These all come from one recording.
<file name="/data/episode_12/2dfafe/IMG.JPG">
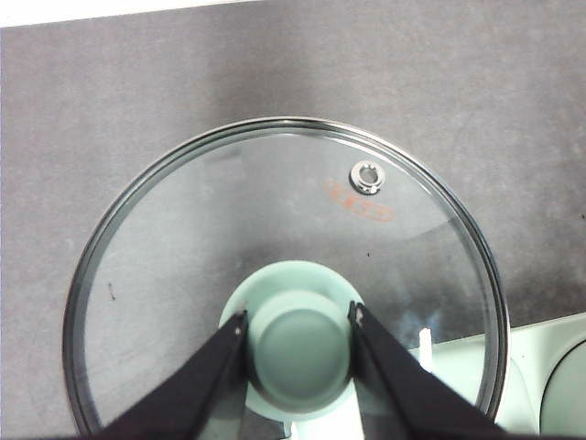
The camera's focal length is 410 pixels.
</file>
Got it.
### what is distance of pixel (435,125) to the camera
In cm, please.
~43.1 centimetres

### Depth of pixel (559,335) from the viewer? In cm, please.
~32.9 centimetres

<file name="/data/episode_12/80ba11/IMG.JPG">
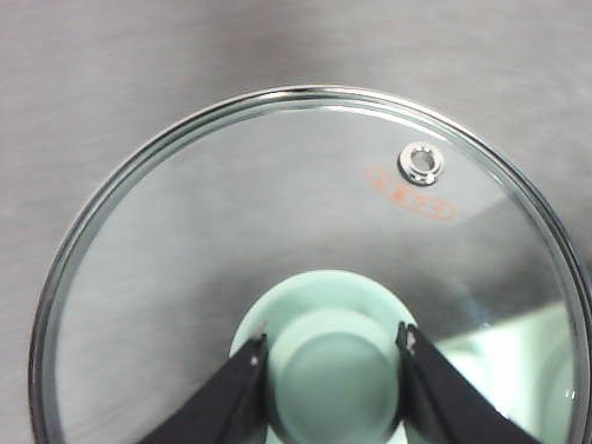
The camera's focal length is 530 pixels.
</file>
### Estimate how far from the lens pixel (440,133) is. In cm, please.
~17.7 centimetres

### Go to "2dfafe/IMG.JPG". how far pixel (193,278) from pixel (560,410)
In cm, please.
~30.2 centimetres

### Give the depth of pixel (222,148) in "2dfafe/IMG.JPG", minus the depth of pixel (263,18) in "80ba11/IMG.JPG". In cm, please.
-26.9 centimetres

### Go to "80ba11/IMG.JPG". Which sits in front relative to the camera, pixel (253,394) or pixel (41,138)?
pixel (253,394)

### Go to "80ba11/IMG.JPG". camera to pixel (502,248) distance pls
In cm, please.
~39.4 centimetres

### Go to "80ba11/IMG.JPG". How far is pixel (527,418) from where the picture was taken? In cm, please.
~30.7 centimetres

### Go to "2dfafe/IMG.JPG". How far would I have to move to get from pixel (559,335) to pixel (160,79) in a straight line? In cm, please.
~42.5 centimetres

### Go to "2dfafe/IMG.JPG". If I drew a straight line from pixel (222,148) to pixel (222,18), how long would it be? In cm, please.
~33.9 centimetres

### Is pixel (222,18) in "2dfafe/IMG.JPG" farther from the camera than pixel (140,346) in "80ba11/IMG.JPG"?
yes

